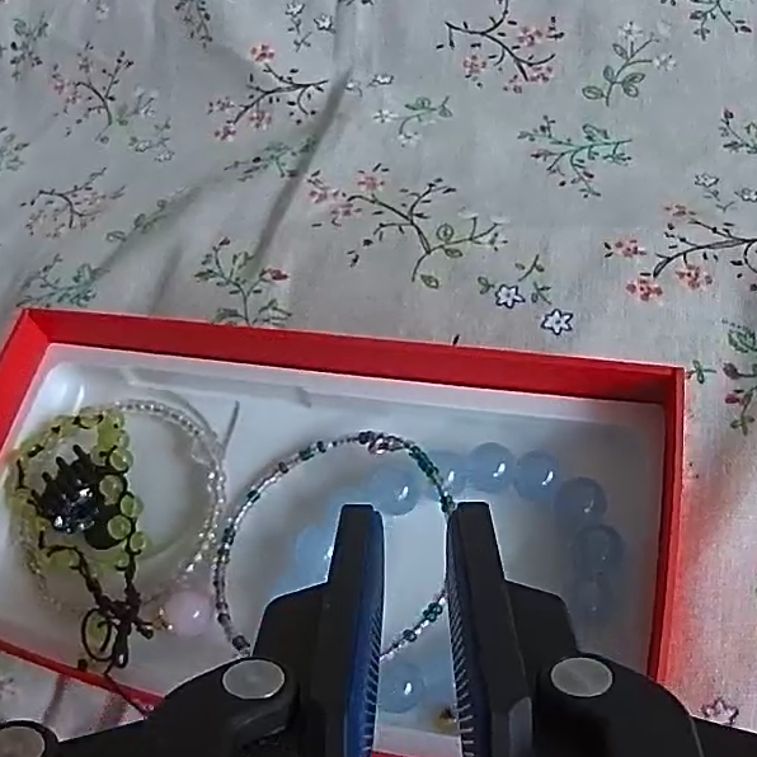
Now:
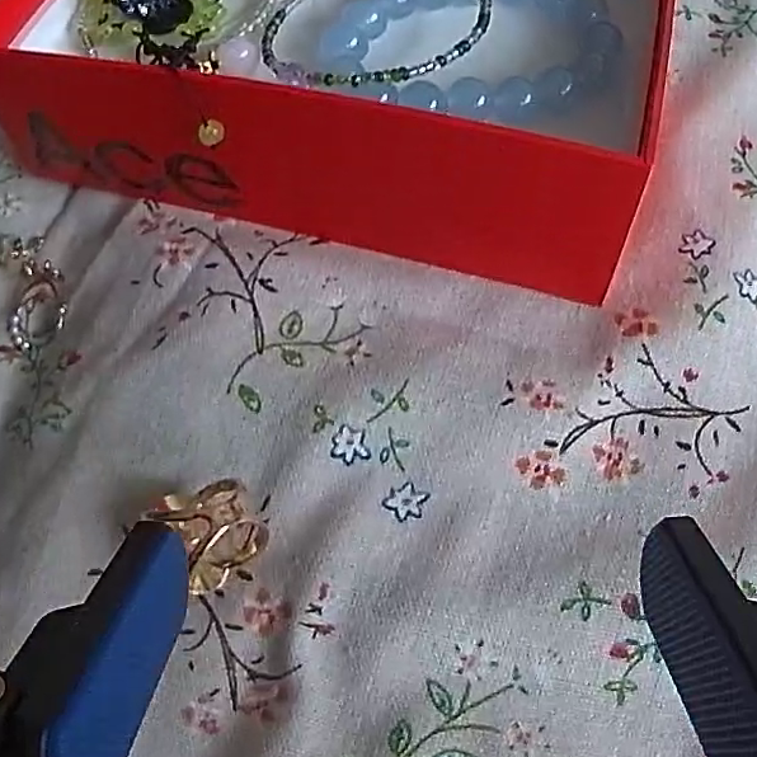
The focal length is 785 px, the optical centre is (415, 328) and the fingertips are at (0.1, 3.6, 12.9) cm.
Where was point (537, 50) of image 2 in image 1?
[525, 562]
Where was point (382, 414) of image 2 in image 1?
out of view
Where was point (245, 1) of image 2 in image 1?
[187, 508]
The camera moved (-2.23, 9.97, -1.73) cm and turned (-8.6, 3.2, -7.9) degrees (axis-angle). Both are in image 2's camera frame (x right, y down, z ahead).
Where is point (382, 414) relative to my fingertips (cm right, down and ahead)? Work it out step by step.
In image 1: out of view, so can't triangulate
Estimated depth ~ 18.0 cm
Right of the camera = (x - centre x) * depth / focal length = (382 - 415) * 18.0 / 785 = -0.8 cm
Down from the camera = (y - centre y) * depth / focal length = (414 - 328) * 18.0 / 785 = 2.0 cm
From the fingertips = (right, down, depth) - fingertips = (-0.8, 2.0, 18.0) - (0.1, 3.6, 12.9) = (-0.9, -1.6, 5.1) cm
Between the fingers? no
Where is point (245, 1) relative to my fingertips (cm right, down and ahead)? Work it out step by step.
In image 1: (187, 508)
Lens distortion: too large to triangulate
Estimated depth ~ 20.6 cm
Right of the camera ~ -4.8 cm
Down from the camera ~ -9.3 cm
From the fingertips = (right, down, depth) - fingertips = (-4.8, -9.3, 20.6) - (0.1, 3.6, 12.9) = (-4.9, -12.9, 7.7) cm
Between the fingers? no
